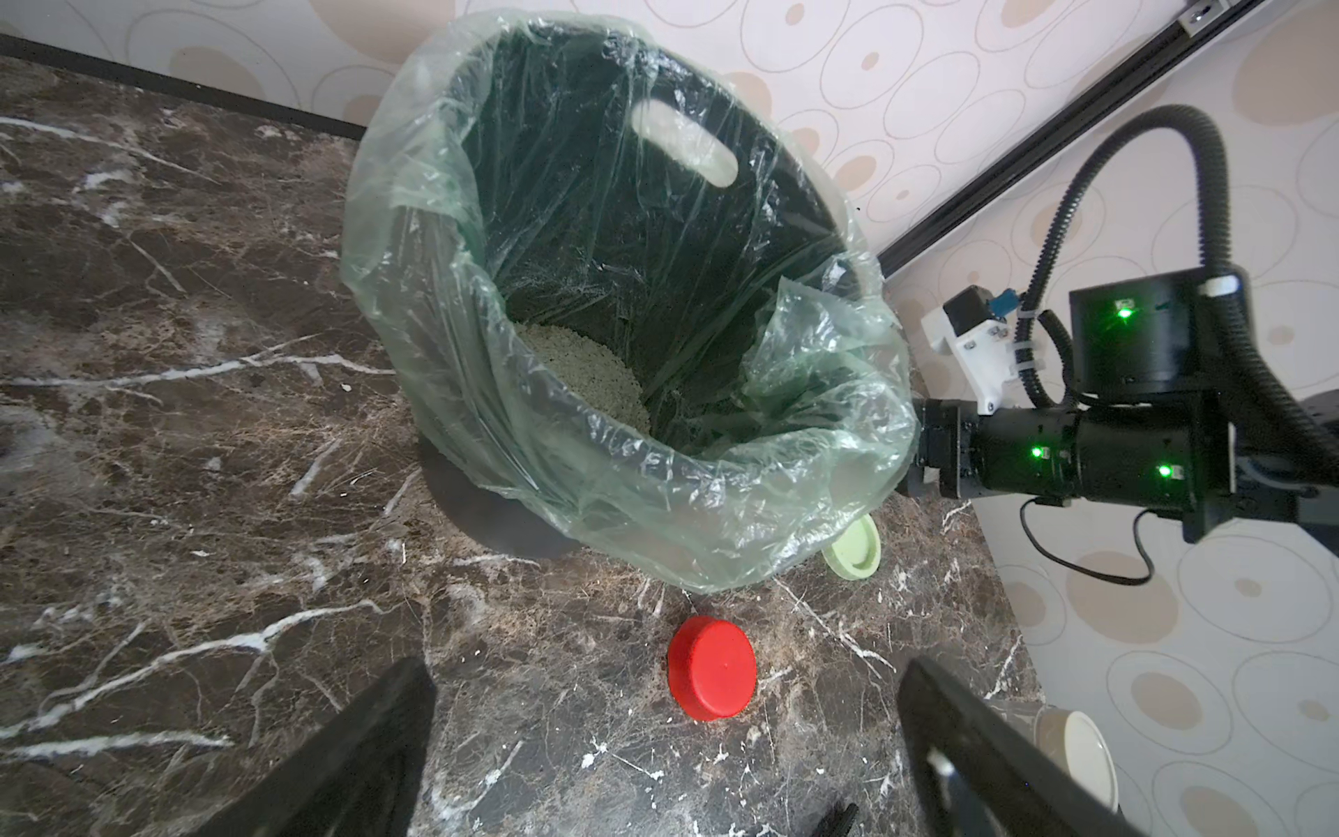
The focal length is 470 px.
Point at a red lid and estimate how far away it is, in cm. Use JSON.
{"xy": [713, 667], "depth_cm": 36.2}
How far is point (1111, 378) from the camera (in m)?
0.26
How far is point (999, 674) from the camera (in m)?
0.57
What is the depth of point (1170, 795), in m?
0.56
